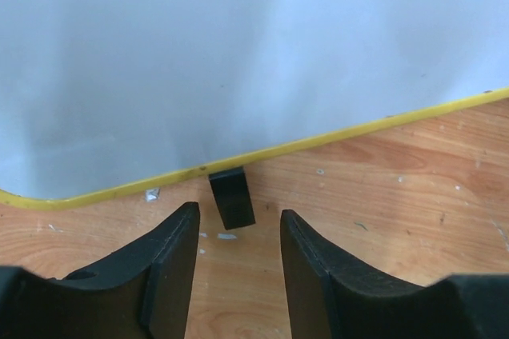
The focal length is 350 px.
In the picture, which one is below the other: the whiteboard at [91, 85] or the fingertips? the fingertips
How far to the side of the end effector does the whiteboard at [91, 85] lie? left by 1.6 inches
